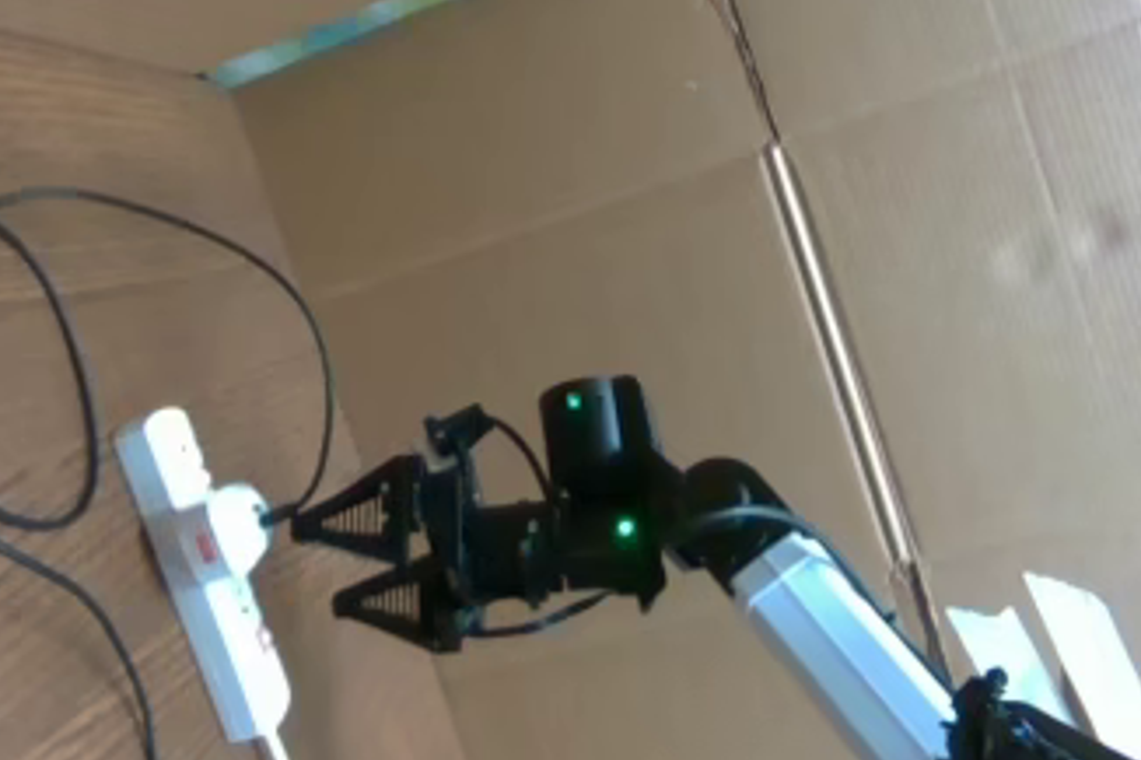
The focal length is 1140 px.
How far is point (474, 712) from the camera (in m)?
1.09
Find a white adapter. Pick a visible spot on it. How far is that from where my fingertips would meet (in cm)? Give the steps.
Where the fingertips would meet: pixel (404, 744), depth ≈ 9.5 cm
White adapter: pixel (208, 534), depth ≈ 65.9 cm
Ahead = object depth − fingertip depth = 65.9 − 9.5 = 56.4 cm
Right of the fingertips ≈ -11.9 cm
Down from the fingertips ≈ 7.7 cm
Straight-line distance = √(ahead² + right² + down²) = √(56.4² + (-11.9)² + 7.7²) = 58.2 cm
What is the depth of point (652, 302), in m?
1.01
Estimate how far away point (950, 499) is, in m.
0.97
